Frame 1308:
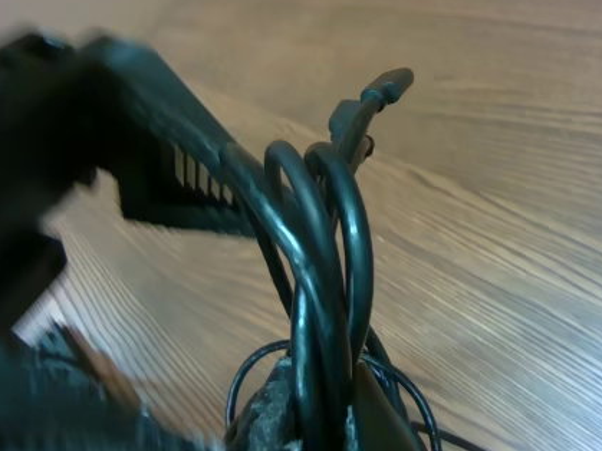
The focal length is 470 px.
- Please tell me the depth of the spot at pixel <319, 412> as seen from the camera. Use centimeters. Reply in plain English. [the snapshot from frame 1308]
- Roughly 7.3 cm.
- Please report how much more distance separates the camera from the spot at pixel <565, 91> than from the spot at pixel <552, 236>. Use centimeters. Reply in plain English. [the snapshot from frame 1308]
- Roughly 6.0 cm.
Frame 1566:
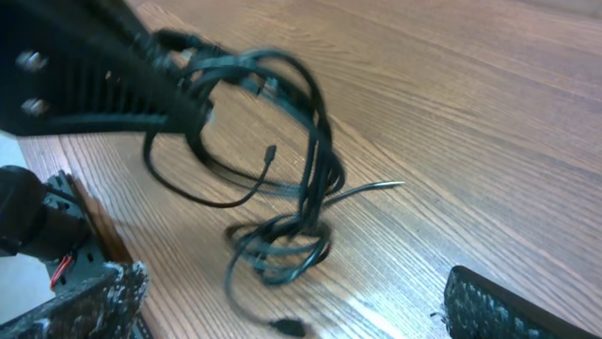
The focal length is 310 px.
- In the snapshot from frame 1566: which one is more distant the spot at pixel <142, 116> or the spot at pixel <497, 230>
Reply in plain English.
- Looks like the spot at pixel <497, 230>.
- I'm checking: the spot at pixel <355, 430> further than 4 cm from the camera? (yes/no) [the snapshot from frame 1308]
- yes
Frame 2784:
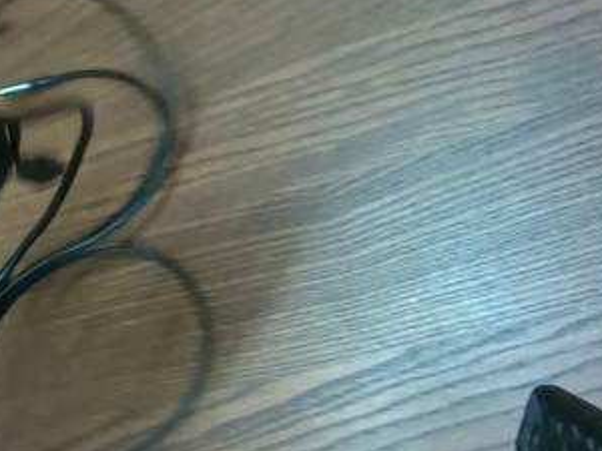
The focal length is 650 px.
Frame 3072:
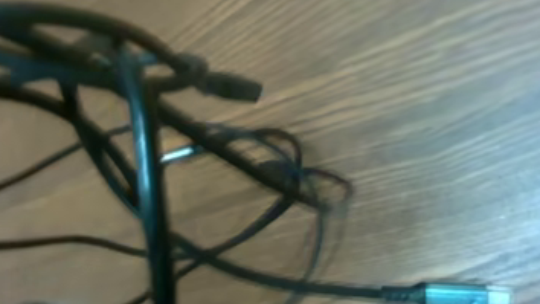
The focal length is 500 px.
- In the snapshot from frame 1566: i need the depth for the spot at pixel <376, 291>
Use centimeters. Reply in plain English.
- The depth is 32.7 cm.
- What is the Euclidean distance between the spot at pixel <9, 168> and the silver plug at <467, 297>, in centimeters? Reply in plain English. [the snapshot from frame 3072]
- roughly 54.5 cm
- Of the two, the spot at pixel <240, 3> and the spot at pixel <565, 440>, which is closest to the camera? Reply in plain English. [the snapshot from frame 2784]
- The spot at pixel <565, 440> is nearer the lens.
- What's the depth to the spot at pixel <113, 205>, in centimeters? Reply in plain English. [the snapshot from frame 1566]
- Maybe 47.0 cm.
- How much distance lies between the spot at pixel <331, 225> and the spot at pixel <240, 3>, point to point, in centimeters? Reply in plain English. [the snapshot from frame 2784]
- About 15.1 cm apart.
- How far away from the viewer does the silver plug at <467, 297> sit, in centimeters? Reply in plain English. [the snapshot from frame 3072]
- Estimated at 30.7 cm.
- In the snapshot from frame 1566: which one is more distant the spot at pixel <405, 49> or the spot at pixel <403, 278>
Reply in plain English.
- It's the spot at pixel <405, 49>.
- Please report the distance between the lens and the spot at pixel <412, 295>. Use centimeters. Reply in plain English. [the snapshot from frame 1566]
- Depth: 31.8 cm.
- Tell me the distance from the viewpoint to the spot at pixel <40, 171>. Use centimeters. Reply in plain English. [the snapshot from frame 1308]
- 13.7 cm.
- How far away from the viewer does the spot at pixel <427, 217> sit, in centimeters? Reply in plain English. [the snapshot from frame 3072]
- 33.0 cm or so.
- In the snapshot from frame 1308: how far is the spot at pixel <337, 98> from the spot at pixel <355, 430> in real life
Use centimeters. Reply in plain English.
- Just about 53.9 cm.
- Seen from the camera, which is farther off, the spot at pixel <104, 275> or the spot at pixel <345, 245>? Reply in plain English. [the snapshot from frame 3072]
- That's the spot at pixel <104, 275>.
